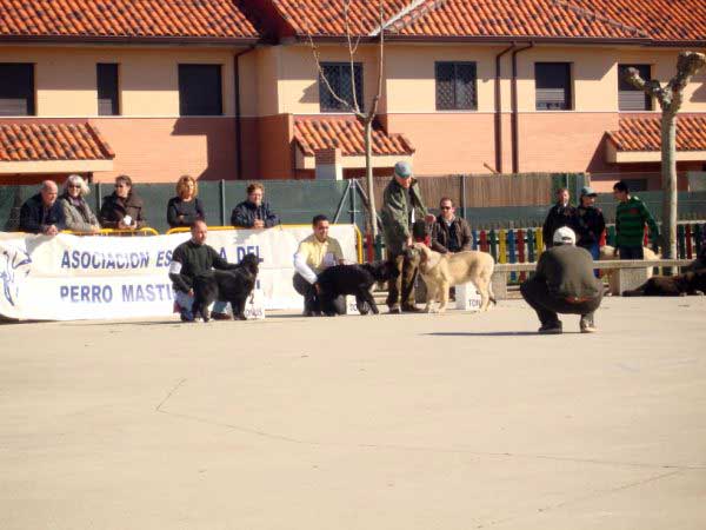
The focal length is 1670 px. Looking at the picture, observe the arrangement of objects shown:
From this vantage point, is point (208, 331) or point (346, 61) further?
point (346, 61)

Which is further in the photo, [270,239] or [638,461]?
[270,239]

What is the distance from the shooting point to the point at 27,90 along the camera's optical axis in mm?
38812

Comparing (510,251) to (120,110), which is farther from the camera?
(120,110)

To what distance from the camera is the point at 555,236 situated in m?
17.7

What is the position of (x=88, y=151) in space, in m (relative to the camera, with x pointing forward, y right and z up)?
(38.00, -6.01, 2.58)

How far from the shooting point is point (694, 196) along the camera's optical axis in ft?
120

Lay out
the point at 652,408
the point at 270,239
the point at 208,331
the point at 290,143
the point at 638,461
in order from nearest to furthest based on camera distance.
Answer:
the point at 638,461, the point at 652,408, the point at 208,331, the point at 270,239, the point at 290,143

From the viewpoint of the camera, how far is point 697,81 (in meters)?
46.3

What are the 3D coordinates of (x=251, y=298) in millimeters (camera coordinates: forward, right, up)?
(20938, -1277, -421)

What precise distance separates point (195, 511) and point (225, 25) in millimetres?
32905

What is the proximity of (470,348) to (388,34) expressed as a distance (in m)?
24.8

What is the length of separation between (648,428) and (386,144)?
29577 mm

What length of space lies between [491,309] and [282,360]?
6.87 meters

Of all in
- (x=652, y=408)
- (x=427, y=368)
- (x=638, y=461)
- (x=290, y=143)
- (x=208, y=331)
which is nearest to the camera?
(x=638, y=461)

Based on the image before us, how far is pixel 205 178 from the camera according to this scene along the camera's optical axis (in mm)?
40562

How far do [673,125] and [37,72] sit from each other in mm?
16320

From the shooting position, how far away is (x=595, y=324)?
18812mm

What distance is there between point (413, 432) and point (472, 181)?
24.4 meters

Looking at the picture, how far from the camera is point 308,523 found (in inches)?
318

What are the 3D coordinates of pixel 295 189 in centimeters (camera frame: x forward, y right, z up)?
(3073, -105, 140)

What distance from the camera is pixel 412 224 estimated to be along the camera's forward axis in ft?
70.8

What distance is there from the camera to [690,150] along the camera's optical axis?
44.1m
